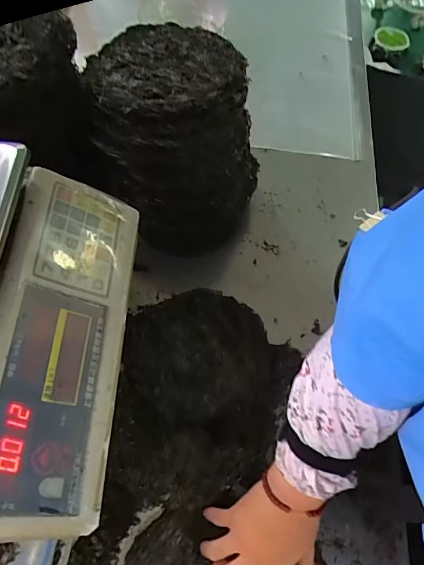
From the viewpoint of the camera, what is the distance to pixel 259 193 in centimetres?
75.7

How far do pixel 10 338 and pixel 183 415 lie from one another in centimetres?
25.4

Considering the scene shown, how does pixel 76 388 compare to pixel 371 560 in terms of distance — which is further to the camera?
pixel 371 560

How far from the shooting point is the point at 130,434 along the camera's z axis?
1.723ft

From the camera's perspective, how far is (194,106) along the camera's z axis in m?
0.486

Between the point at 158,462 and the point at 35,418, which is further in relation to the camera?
the point at 158,462

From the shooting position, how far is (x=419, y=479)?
311 millimetres

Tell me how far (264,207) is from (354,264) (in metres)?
0.412

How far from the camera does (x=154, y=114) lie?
0.480m

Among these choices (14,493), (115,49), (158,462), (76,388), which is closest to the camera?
(14,493)

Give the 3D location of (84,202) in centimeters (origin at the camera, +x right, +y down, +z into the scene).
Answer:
(-13.4, -8.4, 44.3)

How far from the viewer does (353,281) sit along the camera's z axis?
0.337 m

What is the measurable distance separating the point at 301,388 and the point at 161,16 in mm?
949

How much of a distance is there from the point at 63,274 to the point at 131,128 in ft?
0.660

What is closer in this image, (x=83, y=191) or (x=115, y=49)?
(x=83, y=191)

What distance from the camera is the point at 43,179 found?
42.8 cm

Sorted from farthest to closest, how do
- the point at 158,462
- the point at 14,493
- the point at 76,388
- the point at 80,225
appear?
the point at 158,462 → the point at 80,225 → the point at 76,388 → the point at 14,493

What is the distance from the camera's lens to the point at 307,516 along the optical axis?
0.406 metres

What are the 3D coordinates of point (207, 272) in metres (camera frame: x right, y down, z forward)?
(-0.008, -0.017, 0.689)

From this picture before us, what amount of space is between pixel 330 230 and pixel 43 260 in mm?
497

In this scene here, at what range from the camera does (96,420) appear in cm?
37.6

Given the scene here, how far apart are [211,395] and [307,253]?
0.298 m

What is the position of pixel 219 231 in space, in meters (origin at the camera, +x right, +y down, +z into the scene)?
(0.011, -0.080, 0.660)
